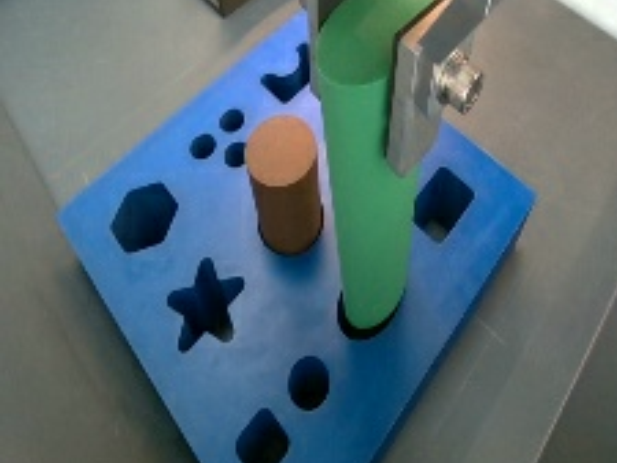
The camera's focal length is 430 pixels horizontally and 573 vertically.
Prompt: Any idea how wide the short brown cylinder is?
Response: The span of the short brown cylinder from edge to edge is 34 mm.

Prompt: What depth does the camera see the short brown cylinder at?
Response: Measured from the camera, the short brown cylinder is 239 mm away.

Prompt: How far from the blue board at (245,346) is the short brown cylinder at (281,154)?
Response: The short brown cylinder at (281,154) and the blue board at (245,346) sit about 84 mm from each other.

